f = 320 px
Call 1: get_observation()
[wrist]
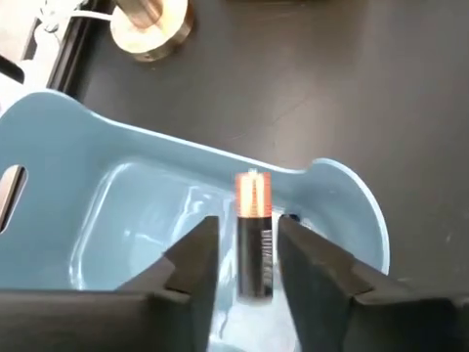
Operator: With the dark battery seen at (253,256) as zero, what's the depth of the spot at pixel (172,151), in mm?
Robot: The front-to-back separation from the dark battery seen at (253,256) back to the spot at pixel (172,151) is 173 millimeters.
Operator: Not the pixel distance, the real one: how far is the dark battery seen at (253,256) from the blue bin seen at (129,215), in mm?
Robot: As the crow flies, the dark battery seen at (253,256) to the blue bin seen at (129,215) is 255 millimeters.
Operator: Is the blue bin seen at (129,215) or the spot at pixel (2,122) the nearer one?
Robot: Of the blue bin seen at (129,215) and the spot at pixel (2,122), the camera is closer to the spot at pixel (2,122).
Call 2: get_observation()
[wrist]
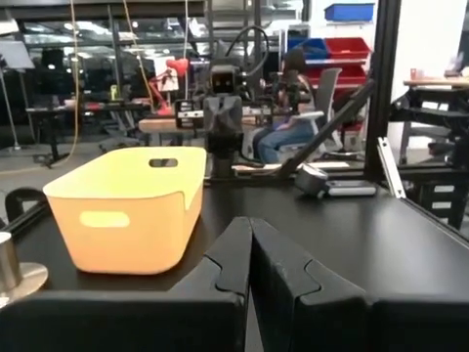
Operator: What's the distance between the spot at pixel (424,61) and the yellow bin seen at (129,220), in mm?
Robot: distance from the spot at pixel (424,61) to the yellow bin seen at (129,220) is roughly 4226 millimeters
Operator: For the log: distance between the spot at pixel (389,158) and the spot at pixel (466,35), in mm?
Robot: The Euclidean distance from the spot at pixel (389,158) to the spot at pixel (466,35) measures 4035 millimeters.
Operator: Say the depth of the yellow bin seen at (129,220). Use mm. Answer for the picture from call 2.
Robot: The z-distance from the camera to the yellow bin seen at (129,220) is 415 millimeters.
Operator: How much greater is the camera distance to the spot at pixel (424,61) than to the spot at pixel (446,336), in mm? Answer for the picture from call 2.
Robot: The depth gap between the spot at pixel (446,336) and the farther spot at pixel (424,61) is 3654 millimeters.
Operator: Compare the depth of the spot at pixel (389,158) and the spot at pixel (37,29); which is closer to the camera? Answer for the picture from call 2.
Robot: Checking the spot at pixel (389,158) against the spot at pixel (37,29), the one with less depth is the spot at pixel (389,158).
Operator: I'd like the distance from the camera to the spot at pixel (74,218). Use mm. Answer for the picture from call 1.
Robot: The spot at pixel (74,218) lies at roughly 324 millimeters from the camera.
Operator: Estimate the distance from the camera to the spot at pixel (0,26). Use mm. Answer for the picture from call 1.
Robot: The spot at pixel (0,26) appears at a camera distance of 2047 millimeters.
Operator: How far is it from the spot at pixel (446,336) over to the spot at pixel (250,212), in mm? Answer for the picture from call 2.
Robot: The Euclidean distance from the spot at pixel (446,336) to the spot at pixel (250,212) measures 613 millimeters.
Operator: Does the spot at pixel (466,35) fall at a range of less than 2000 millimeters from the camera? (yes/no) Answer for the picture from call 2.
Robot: no
